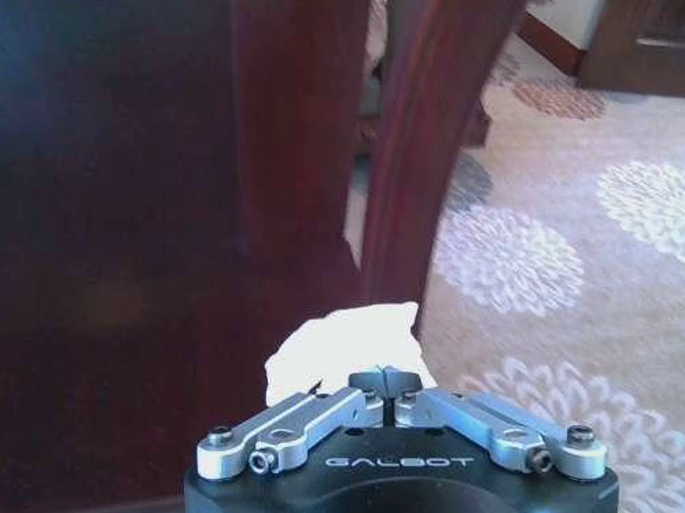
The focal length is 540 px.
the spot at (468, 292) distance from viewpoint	104 cm
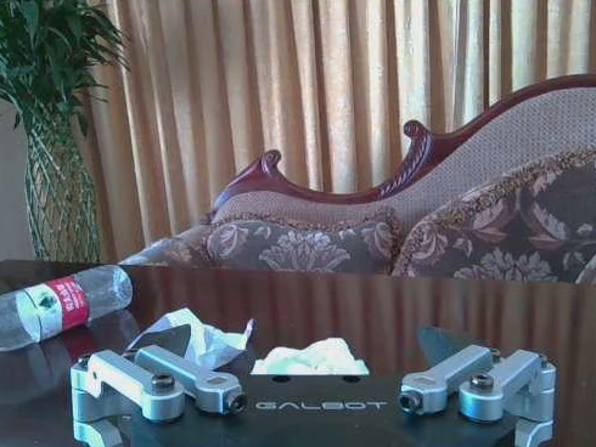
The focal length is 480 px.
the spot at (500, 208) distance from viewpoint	144 cm
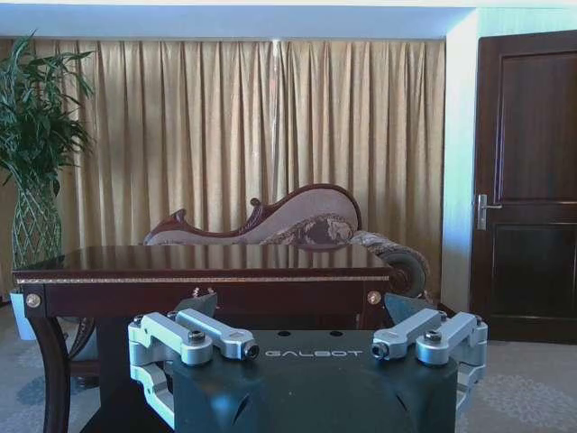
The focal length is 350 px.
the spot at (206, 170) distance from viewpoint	324 cm
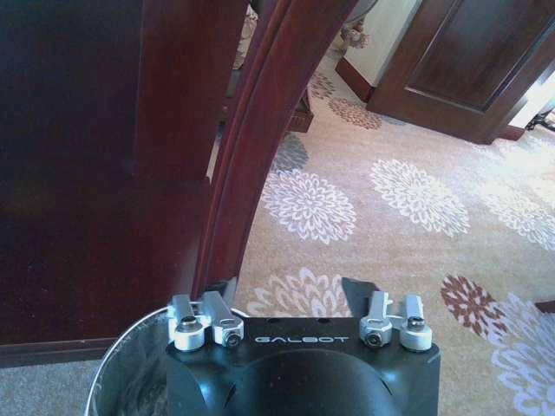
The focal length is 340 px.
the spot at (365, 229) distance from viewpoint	110 cm
